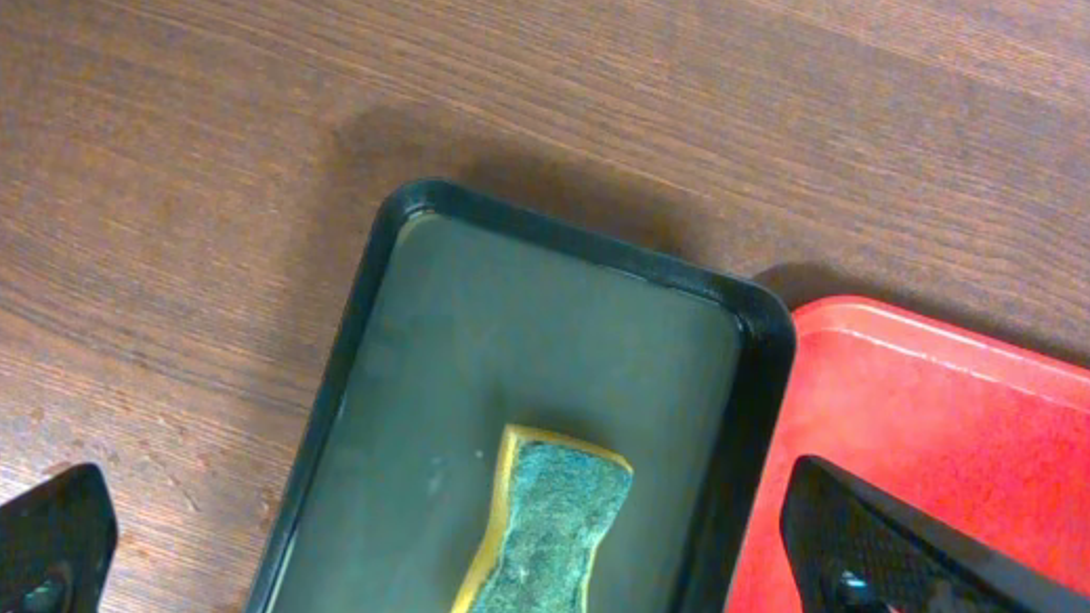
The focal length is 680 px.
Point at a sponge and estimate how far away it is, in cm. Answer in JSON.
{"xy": [561, 479], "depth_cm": 29.3}
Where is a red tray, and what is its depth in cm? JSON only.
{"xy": [962, 420], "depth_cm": 33.0}
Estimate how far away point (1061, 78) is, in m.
0.36
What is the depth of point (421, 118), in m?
0.34
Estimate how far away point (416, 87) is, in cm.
34.2
